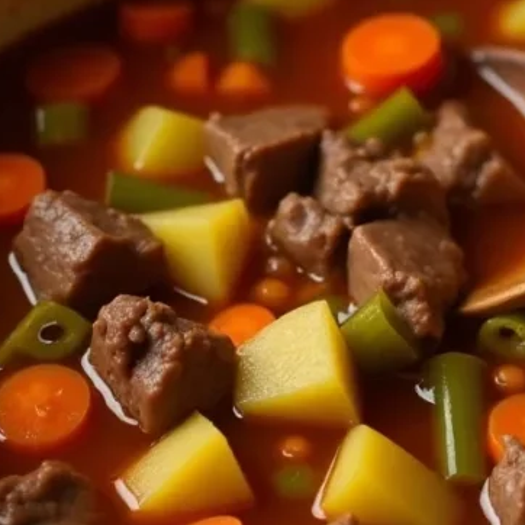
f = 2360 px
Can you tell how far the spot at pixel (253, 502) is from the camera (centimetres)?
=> 51.6 centimetres
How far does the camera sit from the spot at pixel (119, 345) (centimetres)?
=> 52.3 centimetres
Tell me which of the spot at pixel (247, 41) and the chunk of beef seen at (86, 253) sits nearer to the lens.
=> the chunk of beef seen at (86, 253)
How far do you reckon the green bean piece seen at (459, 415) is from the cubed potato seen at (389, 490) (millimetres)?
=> 27 millimetres
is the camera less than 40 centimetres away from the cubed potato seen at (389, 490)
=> no
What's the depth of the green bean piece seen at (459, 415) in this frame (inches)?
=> 20.8 inches
